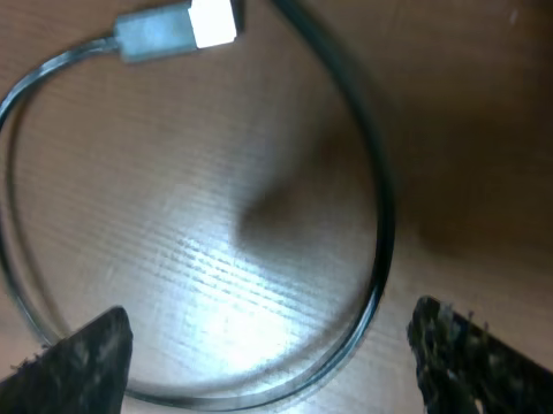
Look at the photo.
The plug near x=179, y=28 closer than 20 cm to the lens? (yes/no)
yes
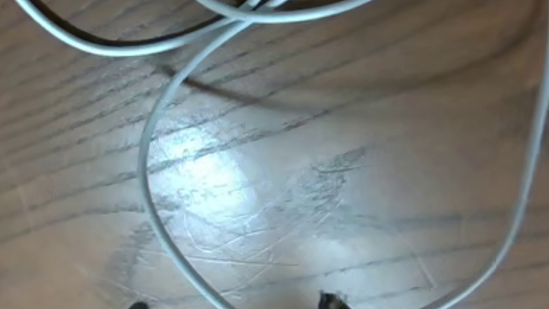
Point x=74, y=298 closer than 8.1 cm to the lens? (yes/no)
no
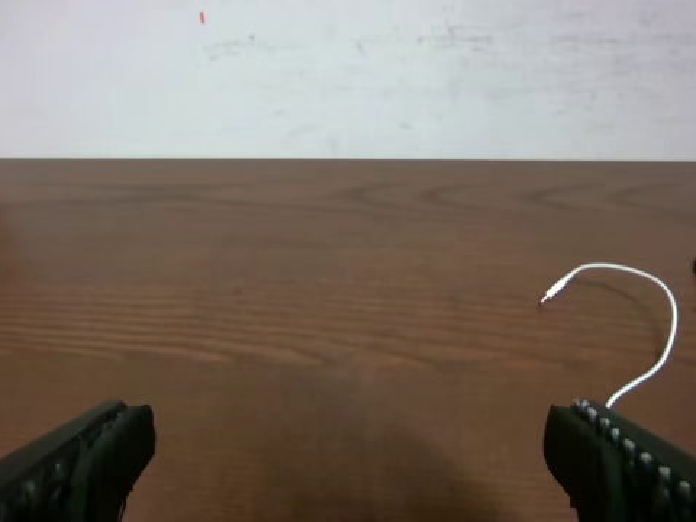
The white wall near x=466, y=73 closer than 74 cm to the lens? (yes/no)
yes
